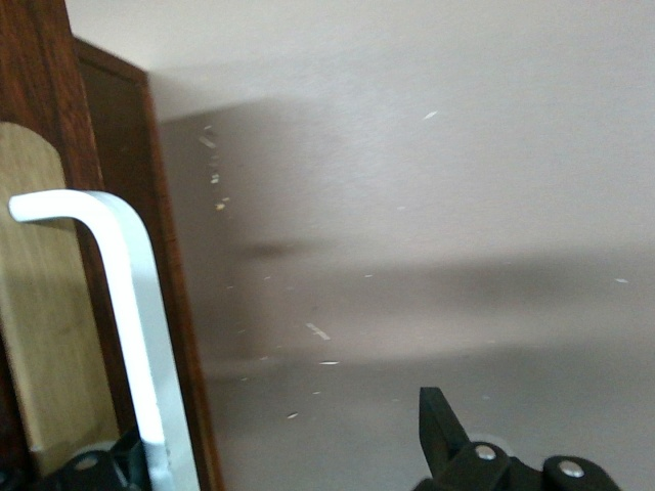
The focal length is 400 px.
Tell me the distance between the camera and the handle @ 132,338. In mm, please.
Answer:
About 109 mm.
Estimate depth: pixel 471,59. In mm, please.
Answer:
About 222 mm.
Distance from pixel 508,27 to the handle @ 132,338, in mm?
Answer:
About 237 mm.
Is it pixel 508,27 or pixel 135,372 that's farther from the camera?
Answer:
Pixel 508,27.
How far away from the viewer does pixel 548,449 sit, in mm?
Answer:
About 247 mm.
